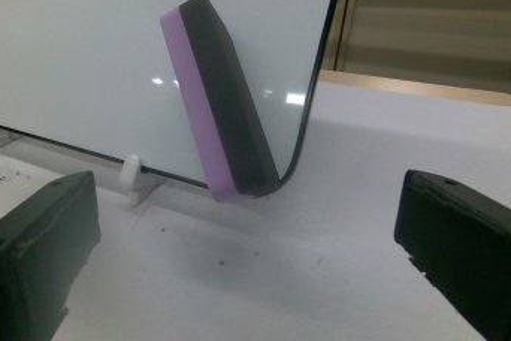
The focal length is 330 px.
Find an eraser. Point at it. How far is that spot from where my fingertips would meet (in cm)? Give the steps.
Where the fingertips would meet: pixel (243, 180), depth ≈ 11.2 cm
Eraser: pixel (218, 94), depth ≈ 15.5 cm
Ahead = object depth - fingertip depth = 15.5 - 11.2 = 4.3 cm
Right of the fingertips ≈ -0.8 cm
Down from the fingertips ≈ -3.8 cm
Straight-line distance = sqrt(ahead^2 + right^2 + down^2) = sqrt(4.3^2 + (-0.8)^2 + (-3.8)^2) = 5.8 cm
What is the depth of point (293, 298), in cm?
16.9
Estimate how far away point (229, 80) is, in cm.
15.5
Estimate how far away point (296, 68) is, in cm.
19.4
